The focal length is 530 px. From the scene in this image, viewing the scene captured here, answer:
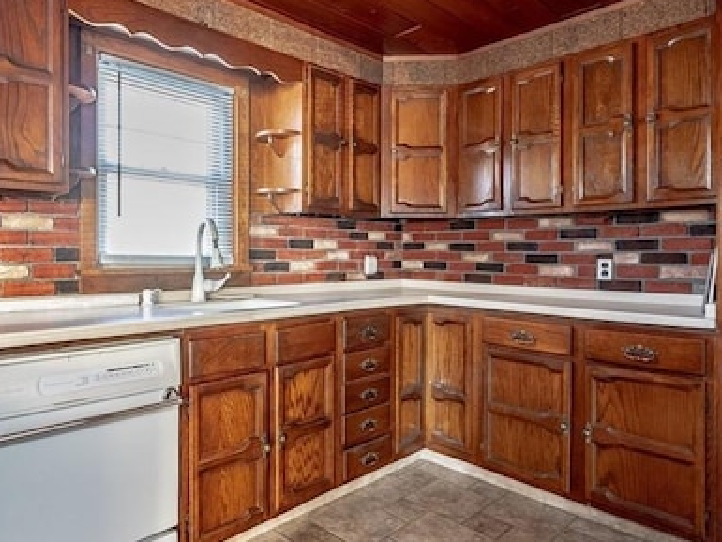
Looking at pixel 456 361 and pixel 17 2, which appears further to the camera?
pixel 456 361

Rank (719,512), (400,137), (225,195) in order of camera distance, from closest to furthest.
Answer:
(719,512) → (225,195) → (400,137)

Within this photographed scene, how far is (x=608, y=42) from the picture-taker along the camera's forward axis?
2710 mm

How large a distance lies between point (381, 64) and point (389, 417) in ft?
6.88

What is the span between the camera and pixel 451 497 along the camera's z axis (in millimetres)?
2637

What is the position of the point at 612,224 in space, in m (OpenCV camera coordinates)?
(1.31, -0.25, 2.92)

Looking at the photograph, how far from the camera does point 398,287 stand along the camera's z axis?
3.66 meters

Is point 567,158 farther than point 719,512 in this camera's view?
Yes

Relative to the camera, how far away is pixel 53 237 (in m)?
2.04

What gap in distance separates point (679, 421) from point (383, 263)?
191 centimetres

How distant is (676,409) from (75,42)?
286 centimetres

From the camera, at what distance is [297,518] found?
2361 mm

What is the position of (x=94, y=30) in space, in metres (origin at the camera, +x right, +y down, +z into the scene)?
(-1.14, -1.02, 2.14)

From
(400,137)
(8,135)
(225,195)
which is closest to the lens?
(8,135)

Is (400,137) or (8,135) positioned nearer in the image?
(8,135)

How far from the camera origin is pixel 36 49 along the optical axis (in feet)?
5.80

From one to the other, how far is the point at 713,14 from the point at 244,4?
81.6 inches

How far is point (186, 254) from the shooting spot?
2.57 metres

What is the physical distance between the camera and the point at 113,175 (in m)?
2.27

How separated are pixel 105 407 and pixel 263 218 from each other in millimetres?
1480

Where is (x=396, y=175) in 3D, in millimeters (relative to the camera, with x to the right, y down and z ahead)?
(201, -578, 3218)

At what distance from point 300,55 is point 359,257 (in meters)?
1.30

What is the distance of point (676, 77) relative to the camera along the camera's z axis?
2497 millimetres
